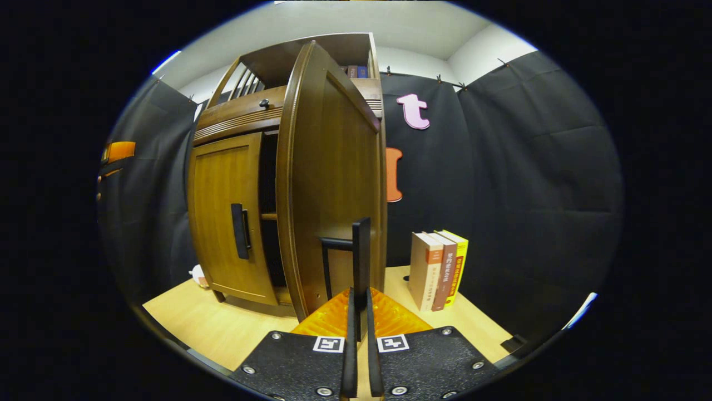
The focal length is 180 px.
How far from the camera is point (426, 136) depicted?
73.3 centimetres

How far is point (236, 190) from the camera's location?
1.024ft

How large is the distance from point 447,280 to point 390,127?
0.701 m

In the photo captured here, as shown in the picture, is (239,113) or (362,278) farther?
(239,113)

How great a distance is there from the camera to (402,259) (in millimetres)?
729

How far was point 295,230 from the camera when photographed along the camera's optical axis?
13.1 cm

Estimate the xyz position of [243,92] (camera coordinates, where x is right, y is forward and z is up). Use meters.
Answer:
(-0.517, 0.533, 0.581)

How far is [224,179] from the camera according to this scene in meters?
0.312

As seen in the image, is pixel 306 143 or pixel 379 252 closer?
pixel 306 143

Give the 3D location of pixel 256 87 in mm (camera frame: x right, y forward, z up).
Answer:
(-480, 575, 633)

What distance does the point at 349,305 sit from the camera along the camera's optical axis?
10.6 cm

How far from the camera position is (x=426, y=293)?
1.240ft

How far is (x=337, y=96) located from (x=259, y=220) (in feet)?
0.940

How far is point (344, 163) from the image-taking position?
201 mm

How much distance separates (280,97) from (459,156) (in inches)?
31.58

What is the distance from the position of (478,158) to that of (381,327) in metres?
0.980

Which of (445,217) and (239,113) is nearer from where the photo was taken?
(239,113)
